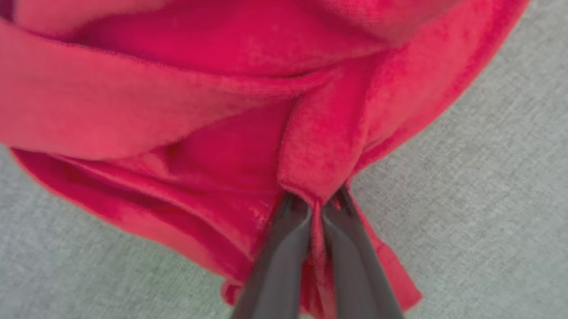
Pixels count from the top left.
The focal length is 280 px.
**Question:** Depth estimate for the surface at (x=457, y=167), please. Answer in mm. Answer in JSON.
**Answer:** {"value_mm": 90}

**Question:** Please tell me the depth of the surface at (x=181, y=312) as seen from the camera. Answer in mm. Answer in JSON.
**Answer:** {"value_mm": 103}

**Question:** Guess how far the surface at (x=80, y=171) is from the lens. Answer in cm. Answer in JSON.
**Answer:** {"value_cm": 8.8}

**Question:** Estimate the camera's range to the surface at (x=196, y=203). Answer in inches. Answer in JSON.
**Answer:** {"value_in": 3.4}

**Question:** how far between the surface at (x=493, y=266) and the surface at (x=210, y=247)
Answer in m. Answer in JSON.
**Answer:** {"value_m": 0.106}

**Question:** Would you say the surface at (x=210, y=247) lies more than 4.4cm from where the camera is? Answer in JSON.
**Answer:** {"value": true}

